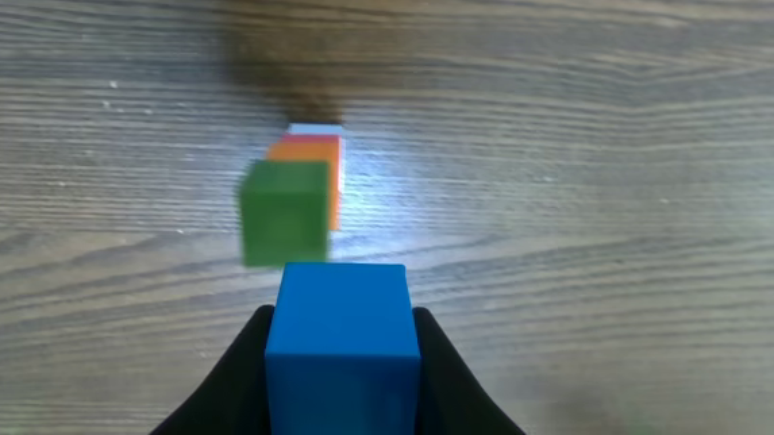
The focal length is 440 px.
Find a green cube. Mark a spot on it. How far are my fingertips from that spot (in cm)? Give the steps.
Where the fingertips would meet: pixel (341, 332), depth ~ 9.9 cm
Green cube: pixel (285, 185), depth ~ 12.9 cm
Forward = object depth - fingertip depth = 12.9 - 9.9 = 3.0 cm
Right of the fingertips ~ -1.6 cm
Down from the fingertips ~ -3.4 cm
Distance = sqrt(forward**2 + right**2 + down**2) = sqrt(3.0**2 + (-1.6)**2 + (-3.4)**2) = 4.8 cm
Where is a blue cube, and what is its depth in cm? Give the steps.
Position in the image: (343, 349)
Edge pixels: (266, 349), (418, 349)
Size in pixels = 418 - 266 = 152 px
Physical size ~ 2.6 cm
Depth = focal length * physical size / size in pixels = 440 * 2.6 / 152 = 7.5 cm
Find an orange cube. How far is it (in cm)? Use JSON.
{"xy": [292, 150], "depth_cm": 16.2}
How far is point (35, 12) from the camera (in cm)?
20.0
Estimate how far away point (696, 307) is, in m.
0.26
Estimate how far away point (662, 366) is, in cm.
27.4
